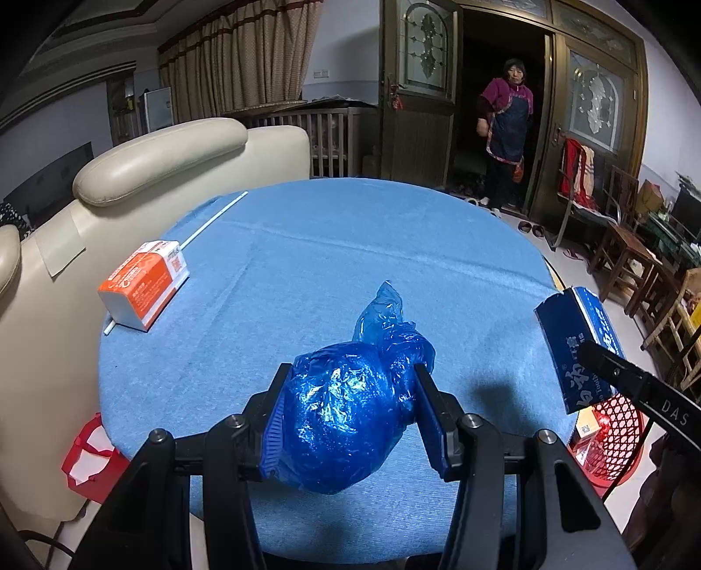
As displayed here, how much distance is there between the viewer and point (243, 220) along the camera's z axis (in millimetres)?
552

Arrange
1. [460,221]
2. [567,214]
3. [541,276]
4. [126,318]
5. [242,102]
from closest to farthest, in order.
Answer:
[126,318] → [541,276] → [460,221] → [567,214] → [242,102]

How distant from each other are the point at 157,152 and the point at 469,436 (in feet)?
2.312

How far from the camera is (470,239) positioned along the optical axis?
492 millimetres

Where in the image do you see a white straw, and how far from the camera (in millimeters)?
(215, 217), 575 millimeters

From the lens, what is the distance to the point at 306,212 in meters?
0.575

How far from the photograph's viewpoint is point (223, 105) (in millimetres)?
2572

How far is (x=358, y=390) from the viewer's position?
0.095 metres

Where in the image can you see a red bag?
(92, 456)

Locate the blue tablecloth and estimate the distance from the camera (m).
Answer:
[351, 246], 0.459 m

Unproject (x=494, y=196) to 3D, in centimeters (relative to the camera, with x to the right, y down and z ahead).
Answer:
(145.9, -104.3, 227.8)

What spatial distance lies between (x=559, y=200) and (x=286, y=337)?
2549 millimetres

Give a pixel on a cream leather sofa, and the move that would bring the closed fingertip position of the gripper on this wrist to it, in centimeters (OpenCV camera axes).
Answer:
[154,162], offset (-43.9, -34.4, 29.7)

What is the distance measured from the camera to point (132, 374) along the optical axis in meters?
0.242

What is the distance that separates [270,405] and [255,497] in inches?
6.14

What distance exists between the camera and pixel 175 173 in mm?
516

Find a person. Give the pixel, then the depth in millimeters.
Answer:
(506, 132), 1604 millimeters

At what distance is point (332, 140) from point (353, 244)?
191.0 cm

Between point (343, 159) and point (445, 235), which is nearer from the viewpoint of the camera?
point (445, 235)

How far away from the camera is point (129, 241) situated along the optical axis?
0.457 meters

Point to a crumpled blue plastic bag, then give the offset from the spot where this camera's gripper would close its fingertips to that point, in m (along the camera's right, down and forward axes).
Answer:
(351, 408), offset (0.001, 0.003, -0.040)

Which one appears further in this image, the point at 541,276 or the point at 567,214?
the point at 567,214

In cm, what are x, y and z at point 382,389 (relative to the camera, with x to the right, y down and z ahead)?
(1.3, 3.4, 9.8)
